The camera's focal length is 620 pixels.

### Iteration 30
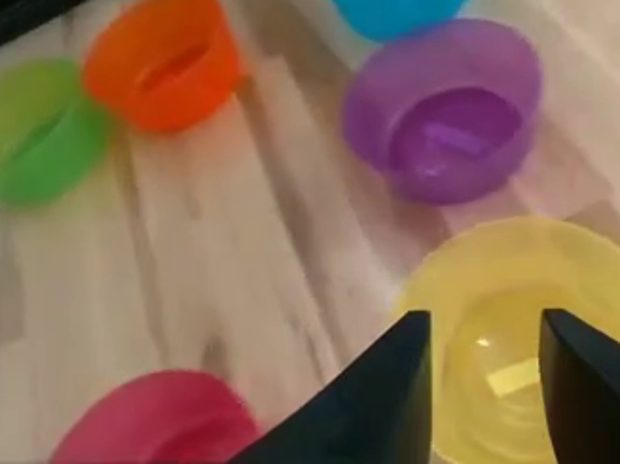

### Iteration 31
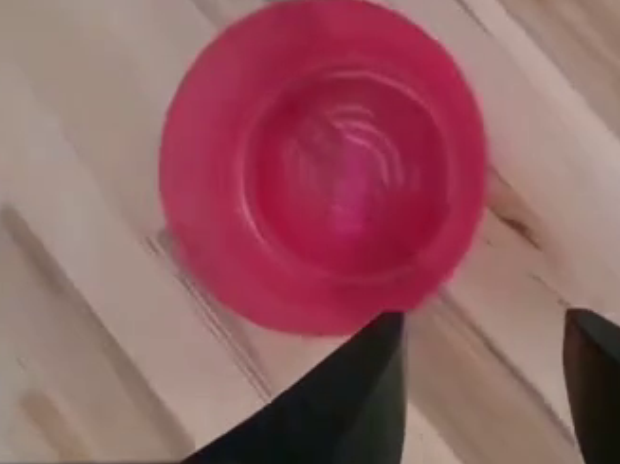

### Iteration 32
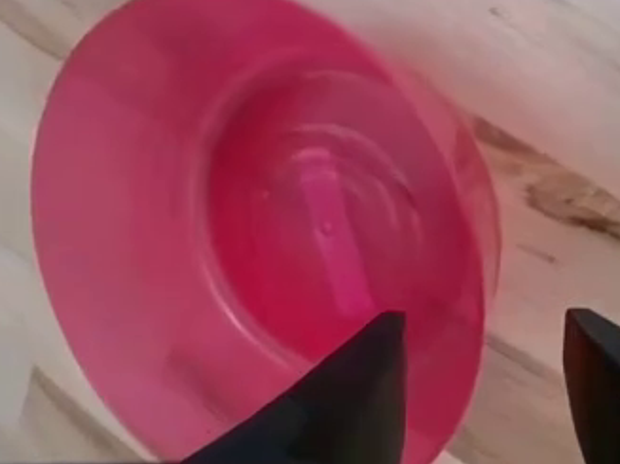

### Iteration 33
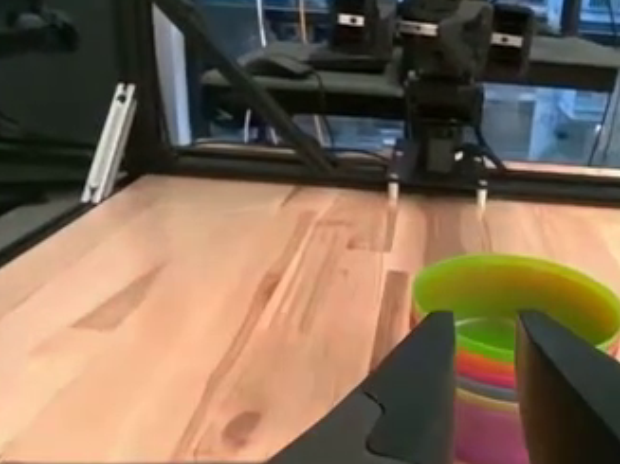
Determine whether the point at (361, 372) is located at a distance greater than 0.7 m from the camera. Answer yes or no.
No.

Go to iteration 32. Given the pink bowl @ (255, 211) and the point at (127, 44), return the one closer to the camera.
The point at (127, 44).

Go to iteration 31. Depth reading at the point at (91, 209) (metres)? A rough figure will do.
0.30 m.

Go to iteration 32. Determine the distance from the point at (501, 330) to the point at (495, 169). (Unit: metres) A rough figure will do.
0.04 m.

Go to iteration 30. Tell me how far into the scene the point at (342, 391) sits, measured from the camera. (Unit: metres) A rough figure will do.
0.07 m.

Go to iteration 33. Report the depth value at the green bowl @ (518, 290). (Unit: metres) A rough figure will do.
0.37 m.

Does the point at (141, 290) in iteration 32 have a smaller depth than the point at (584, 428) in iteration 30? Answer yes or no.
No.

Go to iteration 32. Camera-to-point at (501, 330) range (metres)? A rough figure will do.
0.15 m.

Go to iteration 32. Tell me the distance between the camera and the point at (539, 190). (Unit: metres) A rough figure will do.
0.14 m.

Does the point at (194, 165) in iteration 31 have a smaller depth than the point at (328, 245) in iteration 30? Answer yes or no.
Yes.

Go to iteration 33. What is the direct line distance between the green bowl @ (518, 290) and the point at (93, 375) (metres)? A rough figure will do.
0.27 m.

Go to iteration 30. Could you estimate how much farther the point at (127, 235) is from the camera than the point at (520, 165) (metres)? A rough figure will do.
0.10 m.

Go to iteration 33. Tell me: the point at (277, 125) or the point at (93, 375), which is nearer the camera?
The point at (93, 375).

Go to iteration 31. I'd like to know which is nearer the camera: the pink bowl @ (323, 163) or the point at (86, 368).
The pink bowl @ (323, 163).

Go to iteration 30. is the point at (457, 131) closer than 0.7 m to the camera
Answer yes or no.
Yes.

